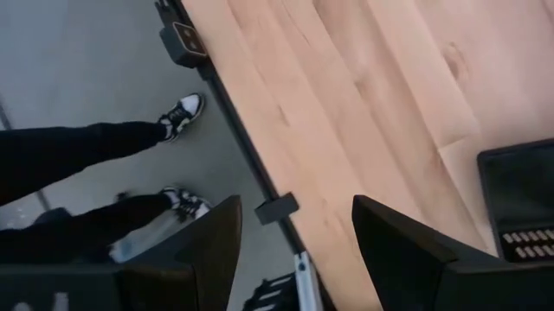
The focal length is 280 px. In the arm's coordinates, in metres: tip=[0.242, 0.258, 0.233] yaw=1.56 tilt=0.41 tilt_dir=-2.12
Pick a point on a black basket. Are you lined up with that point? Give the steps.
Black basket: pixel (522, 200)
Going straight down, the gripper lands at: (356, 143)
Gap right in the image ≈ 0.161 m
Gap up in the image ≈ -0.048 m
Image right, in the arm's axes = (cos(yaw), sin(yaw)) = (cos(1.56), sin(1.56)) = (0.011, 1.000)
Image up, in the arm's axes = (-sin(yaw), cos(yaw)) = (-1.000, 0.011)
Move = gap right × image right + gap up × image up = 0.161 × (0.011, 1.000) + (-0.048) × (-1.000, 0.011) = (0.050, 0.160) m
Target = tip + move = (0.242, 0.258) + (0.050, 0.160) = (0.292, 0.418) m
Length of the move = √(0.050² + 0.160²) = 0.168 m
Lined up (within 0.02 m)? 0.168 ≥ 0.02, so no
